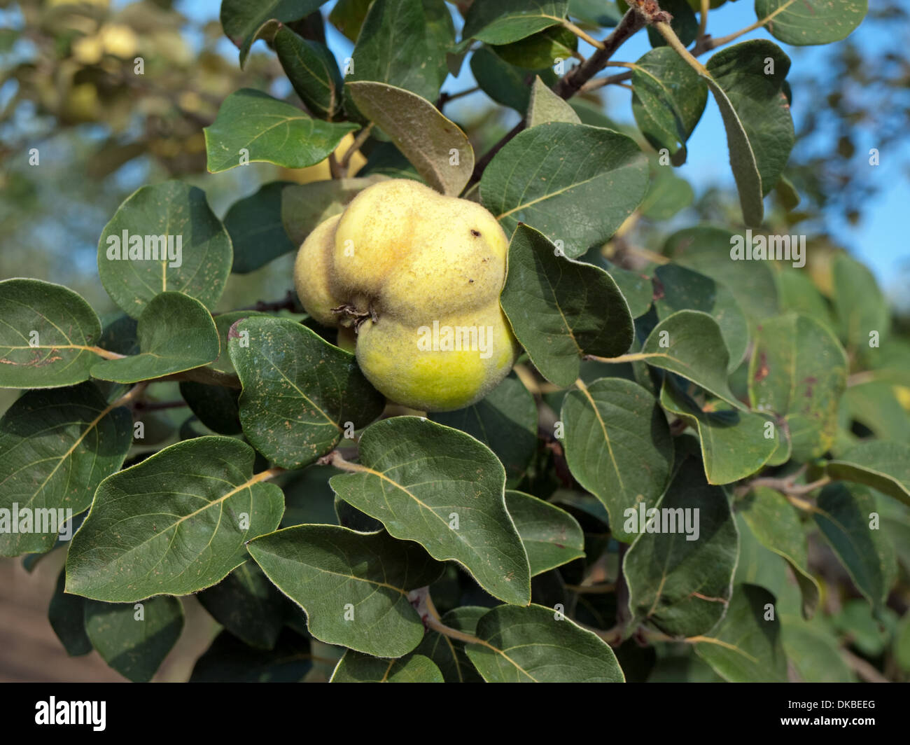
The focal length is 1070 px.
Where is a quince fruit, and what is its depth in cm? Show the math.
Position in the image: (414, 293)
Endpoints: (351, 202), (485, 393)
Span in the image = sqrt((485 - 351)^2 + (393 - 202)^2) = 233 px
Actual span: about 9.0 cm
Distance from the camera = focal length * actual span / span in the image = 1070 * 9.0 / 233 = 41.3 cm
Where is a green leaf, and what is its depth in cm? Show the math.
Position in the image: (172, 523)
Endpoints: (66, 581), (269, 472)
Span in the image = sqrt((269 - 66)^2 + (581 - 472)^2) = 230 px
Actual span: about 8.8 cm
Distance from the camera = focal length * actual span / span in the image = 1070 * 8.8 / 230 = 40.9 cm
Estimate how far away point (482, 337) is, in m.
0.411
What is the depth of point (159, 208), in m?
0.474
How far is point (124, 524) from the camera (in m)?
0.407
